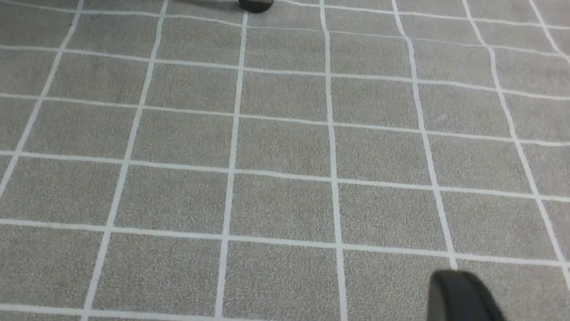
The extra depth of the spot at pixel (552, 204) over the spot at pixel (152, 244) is 42 mm.
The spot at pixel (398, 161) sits 307 mm from the camera.
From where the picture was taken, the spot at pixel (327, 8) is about 396 mm away.
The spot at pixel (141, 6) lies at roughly 379 mm from the camera.
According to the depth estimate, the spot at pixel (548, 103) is 352 mm from the camera.
